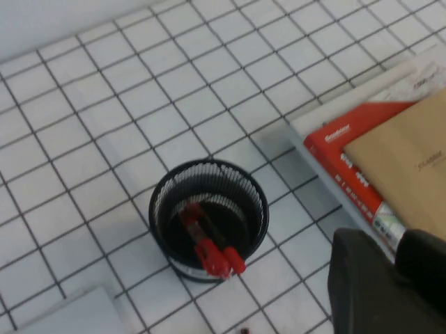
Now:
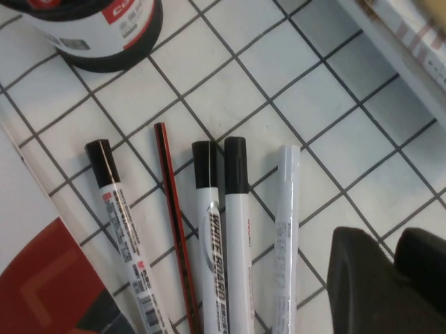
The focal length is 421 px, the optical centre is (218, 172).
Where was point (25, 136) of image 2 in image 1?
[139, 330]
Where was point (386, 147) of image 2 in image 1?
out of view
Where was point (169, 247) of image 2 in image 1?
out of view
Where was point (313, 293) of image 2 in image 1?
out of view
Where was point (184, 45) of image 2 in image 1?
[262, 267]
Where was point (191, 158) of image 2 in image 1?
out of view
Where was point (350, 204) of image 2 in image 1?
out of view
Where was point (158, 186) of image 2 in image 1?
out of view
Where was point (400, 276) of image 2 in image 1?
on the gripper
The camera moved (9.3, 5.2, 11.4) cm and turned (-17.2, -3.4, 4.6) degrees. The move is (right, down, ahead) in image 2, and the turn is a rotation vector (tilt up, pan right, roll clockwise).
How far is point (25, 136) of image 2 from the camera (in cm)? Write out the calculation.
Same point in image 1: (139, 330)
Lens distortion: small
Corrected for the turn = (139, 330) rotated by (17.2, 3.4, -4.6) degrees = (176, 201)
Shift in x = 176 − 25 = 151 px
Pixels from centre = 176 − 218 = -42 px
Depth = (focal length × move right − pixels from centre × move ahead) / shift = (421 × 9.3 − (-42) × 11.4) / 151 = (3915.3 − (-478.8)) / 151 = 4394.1 / 151 = 29.1 cm
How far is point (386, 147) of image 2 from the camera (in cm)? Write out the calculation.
Same point in image 1: out of view, so can't triangulate
Depth ≈ 28.2 cm
